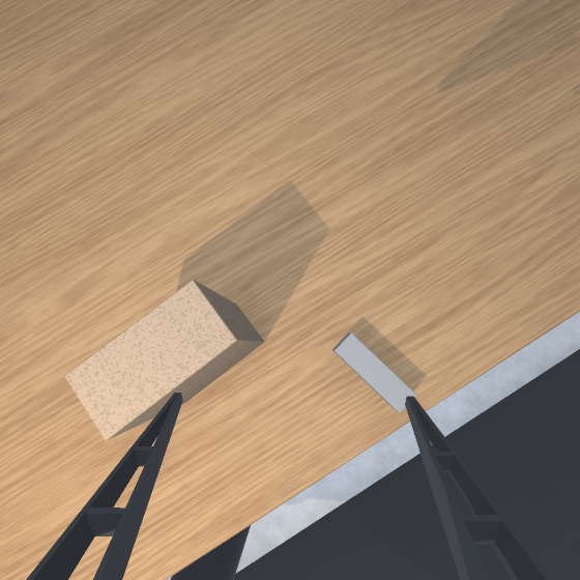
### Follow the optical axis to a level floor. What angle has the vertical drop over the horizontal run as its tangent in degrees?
81°

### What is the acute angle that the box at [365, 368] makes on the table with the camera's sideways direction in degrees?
44°

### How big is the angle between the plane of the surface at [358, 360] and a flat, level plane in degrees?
0°

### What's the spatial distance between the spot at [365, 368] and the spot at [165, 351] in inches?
9.5 inches

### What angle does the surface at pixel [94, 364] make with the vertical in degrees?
90°

